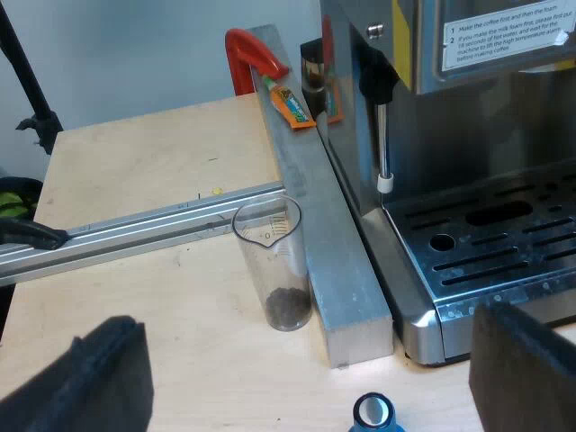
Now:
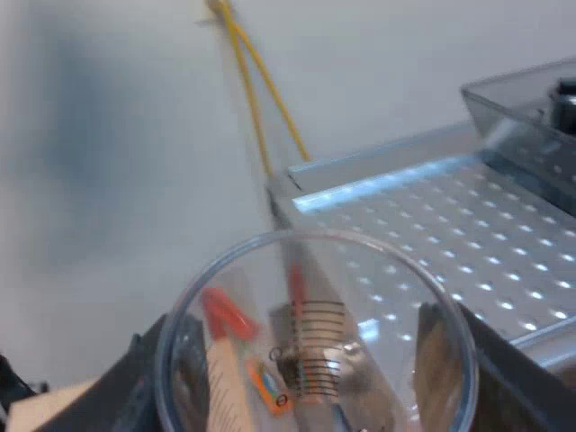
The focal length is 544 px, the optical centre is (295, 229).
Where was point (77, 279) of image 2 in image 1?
[119, 65]
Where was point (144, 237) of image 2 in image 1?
[184, 23]
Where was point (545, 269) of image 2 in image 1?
out of view
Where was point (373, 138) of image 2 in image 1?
out of view
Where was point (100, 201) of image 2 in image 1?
out of view
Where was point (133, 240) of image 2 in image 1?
[173, 27]
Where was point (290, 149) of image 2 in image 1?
out of view
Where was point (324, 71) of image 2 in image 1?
out of view
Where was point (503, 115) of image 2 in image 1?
out of view
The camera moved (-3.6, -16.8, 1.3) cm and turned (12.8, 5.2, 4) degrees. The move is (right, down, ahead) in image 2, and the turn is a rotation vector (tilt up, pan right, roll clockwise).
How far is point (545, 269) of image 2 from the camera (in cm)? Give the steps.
In image 1: out of view, so can't triangulate
Estimated depth ≈ 30.4 cm
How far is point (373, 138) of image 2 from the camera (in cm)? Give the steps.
In image 1: out of view, so can't triangulate
Estimated depth ≈ 123.2 cm
